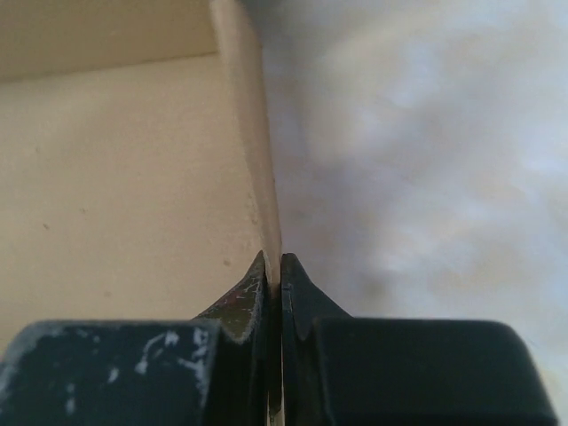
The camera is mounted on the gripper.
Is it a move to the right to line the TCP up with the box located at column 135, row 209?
no
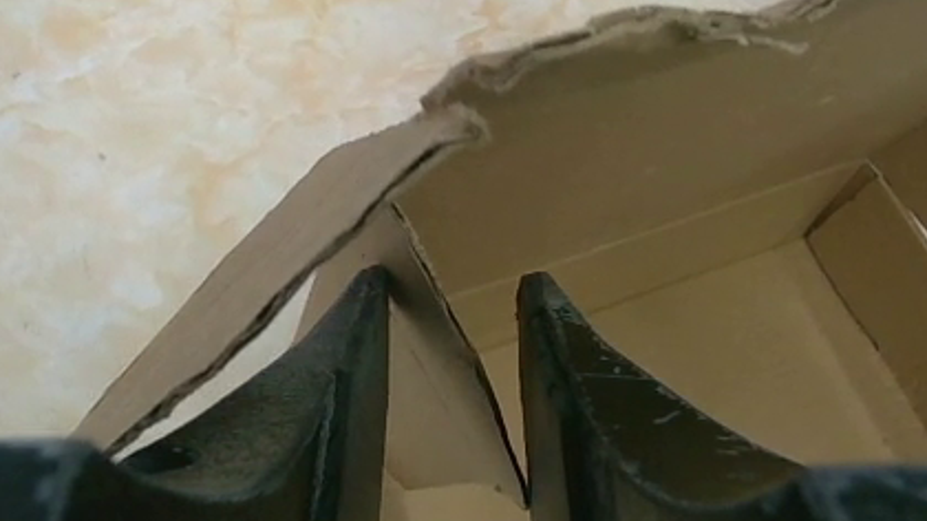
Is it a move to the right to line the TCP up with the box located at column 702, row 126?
yes
